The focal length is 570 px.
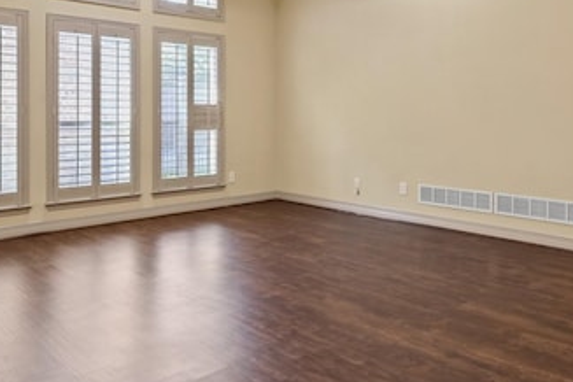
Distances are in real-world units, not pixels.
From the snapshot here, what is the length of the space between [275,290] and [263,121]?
12.5 ft

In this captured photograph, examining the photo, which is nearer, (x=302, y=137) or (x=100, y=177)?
(x=100, y=177)

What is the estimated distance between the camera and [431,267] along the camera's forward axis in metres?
4.51

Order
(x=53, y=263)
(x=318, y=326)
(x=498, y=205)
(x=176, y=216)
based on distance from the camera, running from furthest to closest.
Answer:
(x=176, y=216) → (x=498, y=205) → (x=53, y=263) → (x=318, y=326)

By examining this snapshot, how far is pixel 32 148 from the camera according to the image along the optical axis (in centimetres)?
542

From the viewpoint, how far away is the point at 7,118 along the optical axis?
17.1ft

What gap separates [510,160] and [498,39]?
44.9 inches

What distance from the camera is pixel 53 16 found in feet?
17.7

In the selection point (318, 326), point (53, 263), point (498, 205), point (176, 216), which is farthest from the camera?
point (176, 216)

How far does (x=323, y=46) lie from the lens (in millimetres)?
6830

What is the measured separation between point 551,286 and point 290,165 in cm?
401

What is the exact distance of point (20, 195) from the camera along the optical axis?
17.7 ft

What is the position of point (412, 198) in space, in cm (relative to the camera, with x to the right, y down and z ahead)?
(135, 6, 612)

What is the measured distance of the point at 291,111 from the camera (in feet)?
24.1

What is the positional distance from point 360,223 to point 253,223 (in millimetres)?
1149

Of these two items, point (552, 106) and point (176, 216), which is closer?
point (552, 106)

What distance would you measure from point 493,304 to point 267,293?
145cm

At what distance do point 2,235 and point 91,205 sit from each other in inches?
35.3

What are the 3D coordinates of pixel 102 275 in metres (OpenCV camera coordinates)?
(-1.35, 0.61, 4.26)

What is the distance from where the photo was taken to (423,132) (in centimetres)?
594

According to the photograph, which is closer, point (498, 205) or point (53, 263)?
point (53, 263)

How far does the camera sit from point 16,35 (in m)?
5.16

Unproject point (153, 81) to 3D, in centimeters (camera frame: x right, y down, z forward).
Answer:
(-149, -123, 622)
